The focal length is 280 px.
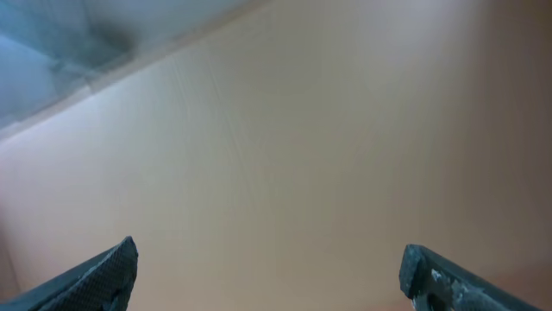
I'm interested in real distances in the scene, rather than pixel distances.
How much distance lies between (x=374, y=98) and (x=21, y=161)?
3.326ft

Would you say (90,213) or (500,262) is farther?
(90,213)

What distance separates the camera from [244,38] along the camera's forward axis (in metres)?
0.671

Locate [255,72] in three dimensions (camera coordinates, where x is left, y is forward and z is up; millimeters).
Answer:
(42, 664, 196)

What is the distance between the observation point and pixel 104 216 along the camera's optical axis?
765mm

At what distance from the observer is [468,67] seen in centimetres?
56.4

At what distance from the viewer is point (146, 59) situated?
29.12 inches

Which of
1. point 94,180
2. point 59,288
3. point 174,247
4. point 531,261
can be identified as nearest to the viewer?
point 59,288

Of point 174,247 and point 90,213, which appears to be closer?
point 174,247

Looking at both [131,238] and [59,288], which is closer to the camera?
[59,288]

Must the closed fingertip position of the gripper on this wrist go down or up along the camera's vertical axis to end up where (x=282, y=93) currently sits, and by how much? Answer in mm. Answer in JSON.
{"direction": "up", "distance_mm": 176}

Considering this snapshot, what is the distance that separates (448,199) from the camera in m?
0.572

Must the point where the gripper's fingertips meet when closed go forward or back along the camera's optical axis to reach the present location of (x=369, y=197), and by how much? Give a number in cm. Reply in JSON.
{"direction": "forward", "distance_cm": 51.3}

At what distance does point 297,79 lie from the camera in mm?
642

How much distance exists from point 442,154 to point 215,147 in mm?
507

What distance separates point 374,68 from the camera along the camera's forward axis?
0.605 metres

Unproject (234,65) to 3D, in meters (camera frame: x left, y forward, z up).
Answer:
(0.095, 0.677, 0.217)

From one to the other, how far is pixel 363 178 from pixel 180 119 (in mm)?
466

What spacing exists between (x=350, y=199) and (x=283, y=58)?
1.170 ft

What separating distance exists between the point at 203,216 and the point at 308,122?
34.7cm

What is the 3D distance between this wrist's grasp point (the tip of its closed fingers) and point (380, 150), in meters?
0.560

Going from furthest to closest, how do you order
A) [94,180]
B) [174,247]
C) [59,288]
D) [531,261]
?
[94,180] → [174,247] → [531,261] → [59,288]

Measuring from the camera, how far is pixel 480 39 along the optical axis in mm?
558

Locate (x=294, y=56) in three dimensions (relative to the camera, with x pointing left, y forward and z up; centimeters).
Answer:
(-4.9, 64.3, 22.6)

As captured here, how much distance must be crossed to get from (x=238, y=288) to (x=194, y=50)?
0.599 metres

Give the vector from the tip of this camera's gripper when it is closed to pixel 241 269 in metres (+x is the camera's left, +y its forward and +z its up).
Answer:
(0.075, 0.580, -0.241)

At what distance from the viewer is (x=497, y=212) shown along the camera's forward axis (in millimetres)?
552
